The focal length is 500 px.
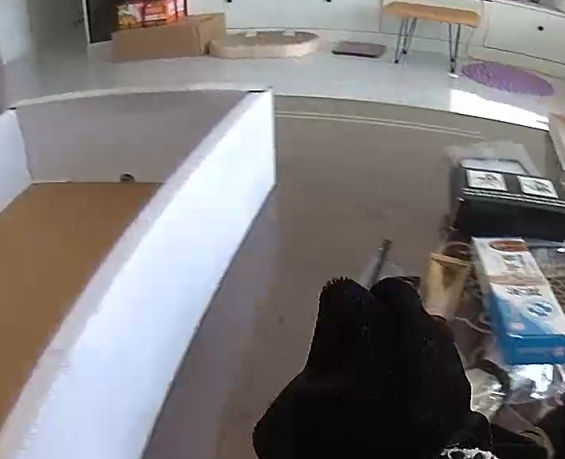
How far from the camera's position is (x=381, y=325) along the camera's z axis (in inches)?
4.06

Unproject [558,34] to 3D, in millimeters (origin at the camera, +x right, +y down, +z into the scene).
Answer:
(1458, -1223, 2397)

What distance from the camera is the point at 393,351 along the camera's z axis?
0.327 feet

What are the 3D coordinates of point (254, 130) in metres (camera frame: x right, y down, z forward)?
(-0.027, -0.085, 0.421)

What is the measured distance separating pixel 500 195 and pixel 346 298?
330 mm

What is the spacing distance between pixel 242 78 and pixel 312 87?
384 mm

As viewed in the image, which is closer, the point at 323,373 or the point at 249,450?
the point at 323,373

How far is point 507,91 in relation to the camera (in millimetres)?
2215

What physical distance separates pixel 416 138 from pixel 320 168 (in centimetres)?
14.4

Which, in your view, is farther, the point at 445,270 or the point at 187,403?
the point at 445,270

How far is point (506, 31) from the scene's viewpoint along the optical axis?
2491 millimetres

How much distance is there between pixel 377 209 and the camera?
18.70 inches

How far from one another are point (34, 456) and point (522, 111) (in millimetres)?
2276

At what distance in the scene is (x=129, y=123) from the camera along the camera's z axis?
46.8 centimetres

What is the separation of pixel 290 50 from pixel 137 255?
2529 mm

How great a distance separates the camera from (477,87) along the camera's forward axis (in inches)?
88.42

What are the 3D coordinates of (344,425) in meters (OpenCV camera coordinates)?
(0.012, 0.040, 0.095)

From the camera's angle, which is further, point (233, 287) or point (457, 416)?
point (233, 287)

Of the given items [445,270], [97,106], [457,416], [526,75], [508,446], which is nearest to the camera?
[457,416]

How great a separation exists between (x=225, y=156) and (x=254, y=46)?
8.066 ft

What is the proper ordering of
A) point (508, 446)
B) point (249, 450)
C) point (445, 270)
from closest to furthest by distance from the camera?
point (508, 446), point (249, 450), point (445, 270)

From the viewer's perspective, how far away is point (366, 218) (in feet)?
1.517

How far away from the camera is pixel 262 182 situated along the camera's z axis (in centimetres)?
47.8
